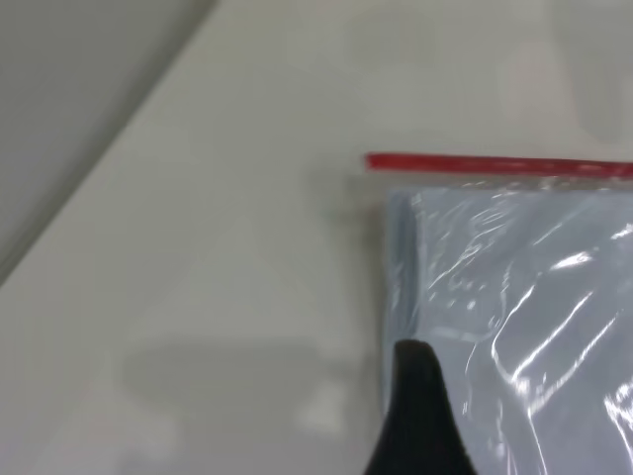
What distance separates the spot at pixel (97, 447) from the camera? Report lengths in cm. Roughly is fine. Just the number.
29

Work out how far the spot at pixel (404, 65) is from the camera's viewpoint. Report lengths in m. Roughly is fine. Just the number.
0.36

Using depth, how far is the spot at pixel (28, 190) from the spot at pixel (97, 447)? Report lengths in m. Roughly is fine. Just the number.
0.13

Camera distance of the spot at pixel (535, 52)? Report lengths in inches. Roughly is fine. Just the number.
15

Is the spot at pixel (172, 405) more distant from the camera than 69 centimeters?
no

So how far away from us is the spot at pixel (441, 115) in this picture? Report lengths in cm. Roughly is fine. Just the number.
36

